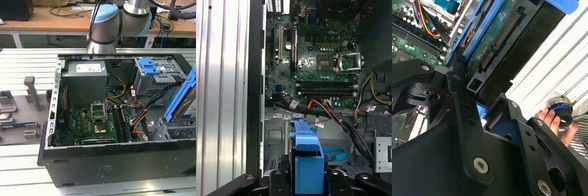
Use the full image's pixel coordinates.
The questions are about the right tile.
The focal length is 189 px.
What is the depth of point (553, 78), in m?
0.458
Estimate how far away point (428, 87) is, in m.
0.107
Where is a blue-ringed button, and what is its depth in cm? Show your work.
Pixel: (561, 110)
Edges: (554, 97), (570, 124)
Size in pixels = sqrt((570 - 554)**2 + (124 - 97)**2) = 31 px
Real size ~ 7.4 cm
Depth = focal length * real size / size in pixels = 189 * 7.4 / 31 = 45.1 cm
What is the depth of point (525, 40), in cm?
10.8
